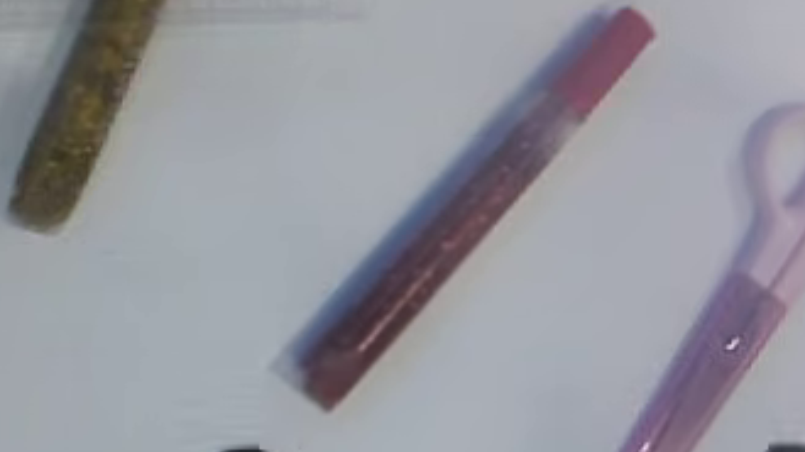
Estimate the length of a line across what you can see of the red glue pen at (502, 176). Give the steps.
Physical span ~ 12.7 cm
Edge pixels: (305, 393), (645, 22)
Span in pixels = sqrt((645 - 305)**2 + (393 - 22)**2) = 503 px
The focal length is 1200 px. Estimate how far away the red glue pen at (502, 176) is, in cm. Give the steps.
Depth = focal length * physical span / span in pixels = 1200 * 12.7 / 503 = 30.3 cm
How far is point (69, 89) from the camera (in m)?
0.265
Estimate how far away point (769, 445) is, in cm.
34.1
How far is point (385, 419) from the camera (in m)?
0.301
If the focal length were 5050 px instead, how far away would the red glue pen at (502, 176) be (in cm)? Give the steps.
Depth = focal length * physical span / span in pixels = 5050 * 12.7 / 503 = 127.5 cm
